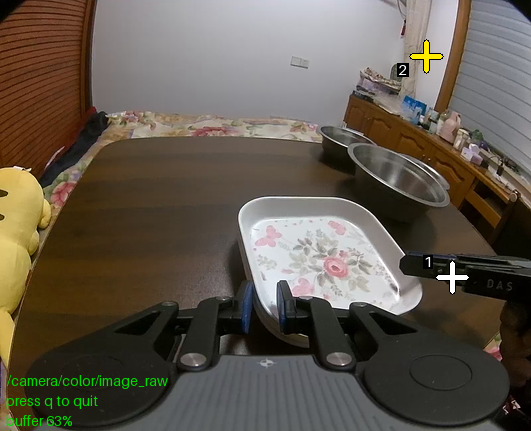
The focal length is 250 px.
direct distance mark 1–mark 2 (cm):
247.8
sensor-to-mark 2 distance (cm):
148.7
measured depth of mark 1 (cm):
14.5
